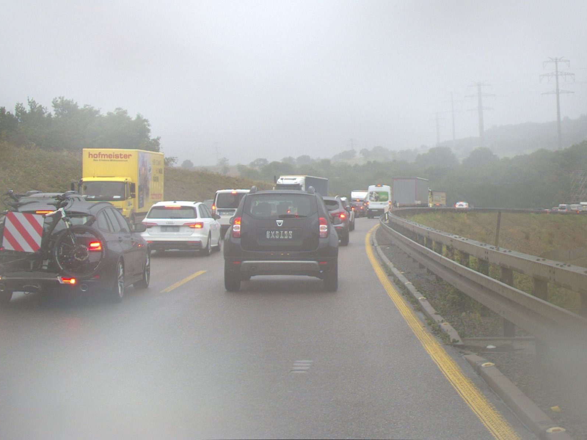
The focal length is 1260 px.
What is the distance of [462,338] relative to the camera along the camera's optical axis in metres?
15.9

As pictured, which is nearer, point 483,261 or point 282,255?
point 483,261

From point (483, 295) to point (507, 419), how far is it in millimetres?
7462

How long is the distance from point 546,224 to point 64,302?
6174mm

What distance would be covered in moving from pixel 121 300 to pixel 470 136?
16.1 ft

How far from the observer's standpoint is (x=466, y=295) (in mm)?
15883

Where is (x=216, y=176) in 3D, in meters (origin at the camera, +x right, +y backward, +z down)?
(-1.16, -18.94, -0.65)

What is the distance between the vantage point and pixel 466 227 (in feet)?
52.4

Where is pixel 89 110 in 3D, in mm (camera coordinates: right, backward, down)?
(-2611, -16103, -1396)

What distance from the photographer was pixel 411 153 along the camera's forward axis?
630 inches

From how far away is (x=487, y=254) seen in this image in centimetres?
1582

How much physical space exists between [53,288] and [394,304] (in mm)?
4334

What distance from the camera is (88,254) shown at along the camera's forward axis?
52.8 feet

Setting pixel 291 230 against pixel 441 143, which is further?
pixel 291 230

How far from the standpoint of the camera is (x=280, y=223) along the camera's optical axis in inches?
747

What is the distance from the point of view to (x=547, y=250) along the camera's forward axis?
15.8 meters

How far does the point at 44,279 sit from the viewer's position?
52.3 feet

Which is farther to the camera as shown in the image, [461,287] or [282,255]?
[282,255]

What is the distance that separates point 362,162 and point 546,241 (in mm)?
4019

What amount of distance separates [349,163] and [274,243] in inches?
126

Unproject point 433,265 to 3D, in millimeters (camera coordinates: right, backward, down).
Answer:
(1782, -16016, 572)
